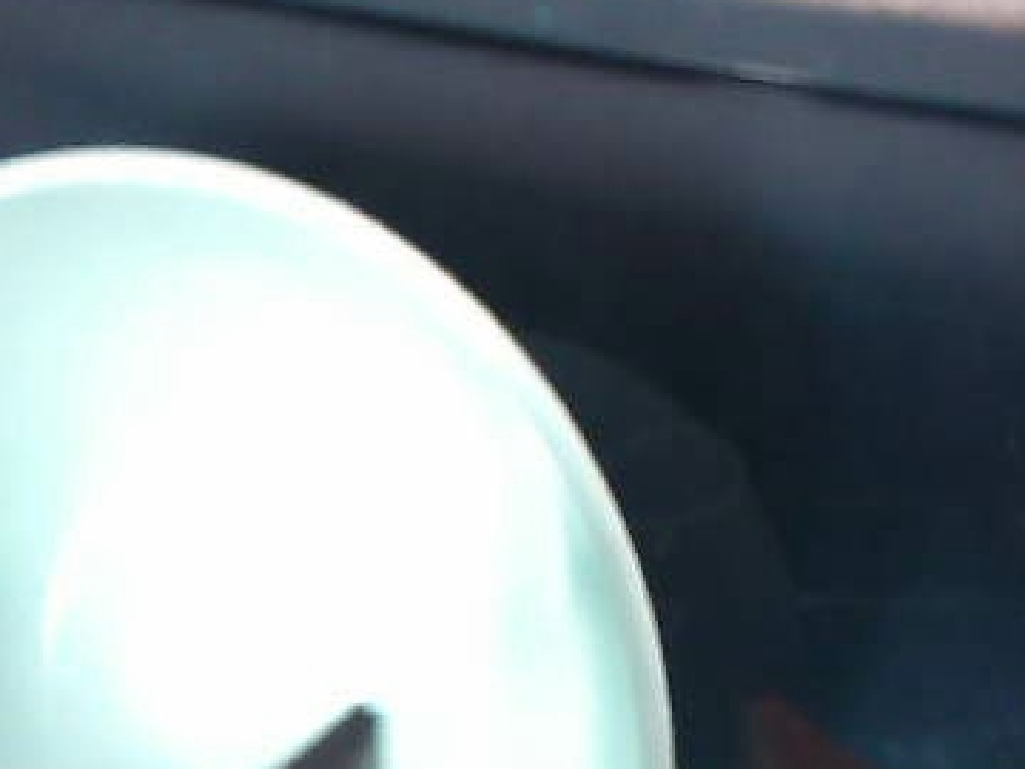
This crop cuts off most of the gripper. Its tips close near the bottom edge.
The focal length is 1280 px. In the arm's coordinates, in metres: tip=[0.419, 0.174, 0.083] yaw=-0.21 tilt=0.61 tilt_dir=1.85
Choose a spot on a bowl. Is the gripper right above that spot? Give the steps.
Bowl: pixel (52, 610)
Going straight down, the gripper lands at: (603, 735)
Gap right in the image ~ -0.085 m
Gap up in the image ~ 0.014 m
Image right, in the arm's axes = (cos(yaw), sin(yaw)) = (cos(-0.21), sin(-0.21)) = (0.978, -0.208)
Image up, in the arm's axes = (-sin(yaw), cos(yaw)) = (0.208, 0.978)
Move = gap right * image right + gap up * image up = -0.085 * (0.978, -0.208) + 0.014 * (0.208, 0.978) = (-0.080, 0.031) m
Target = tip + move = (0.419, 0.174) + (-0.080, 0.031) = (0.339, 0.205) m
Length of the move = sqrt((-0.080)**2 + 0.031**2) = 0.086 m
Lined up (within 0.02 m)? 0.086 >= 0.02, so no
